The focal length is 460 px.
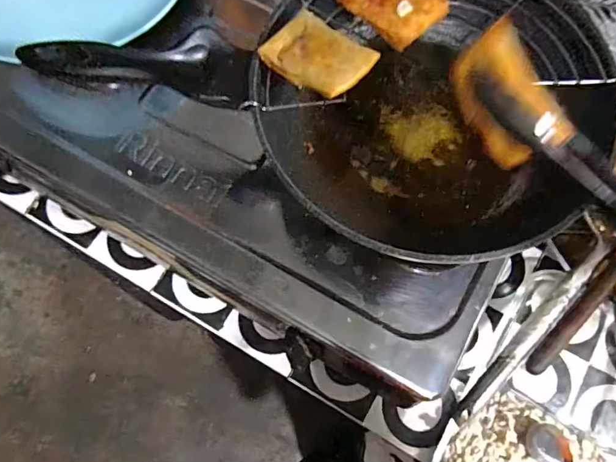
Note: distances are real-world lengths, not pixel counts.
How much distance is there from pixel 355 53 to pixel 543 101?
5.78 inches

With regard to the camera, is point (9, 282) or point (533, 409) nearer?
point (533, 409)

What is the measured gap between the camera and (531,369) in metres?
0.446

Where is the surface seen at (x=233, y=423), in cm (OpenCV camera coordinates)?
(-19.7, 51.0, 122.1)

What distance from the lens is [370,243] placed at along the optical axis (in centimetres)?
34.3

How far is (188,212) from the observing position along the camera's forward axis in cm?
47.1

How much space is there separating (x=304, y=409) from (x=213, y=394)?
10.03 inches

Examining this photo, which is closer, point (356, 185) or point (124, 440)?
point (356, 185)

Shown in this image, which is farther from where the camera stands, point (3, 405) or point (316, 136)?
point (3, 405)

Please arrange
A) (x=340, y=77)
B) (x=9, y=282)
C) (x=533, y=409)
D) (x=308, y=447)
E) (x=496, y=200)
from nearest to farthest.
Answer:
(x=340, y=77)
(x=496, y=200)
(x=533, y=409)
(x=308, y=447)
(x=9, y=282)

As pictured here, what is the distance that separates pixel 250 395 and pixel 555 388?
88.3 centimetres

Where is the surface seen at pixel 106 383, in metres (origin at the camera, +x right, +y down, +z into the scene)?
(-0.537, 0.409, 1.250)

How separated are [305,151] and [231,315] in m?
0.231

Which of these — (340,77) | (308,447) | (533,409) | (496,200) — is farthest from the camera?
(308,447)

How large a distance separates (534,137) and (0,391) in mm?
1412

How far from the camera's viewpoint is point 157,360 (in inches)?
49.98

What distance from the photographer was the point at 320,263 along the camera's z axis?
0.455 meters

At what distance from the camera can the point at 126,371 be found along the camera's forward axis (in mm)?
1259

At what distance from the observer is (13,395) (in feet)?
4.022

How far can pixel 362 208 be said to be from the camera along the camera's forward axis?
0.440 metres

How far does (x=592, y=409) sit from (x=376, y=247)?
0.370 m

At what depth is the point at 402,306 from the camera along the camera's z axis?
17.32 inches

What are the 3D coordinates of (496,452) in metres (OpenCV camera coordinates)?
(0.197, 0.231, 0.465)
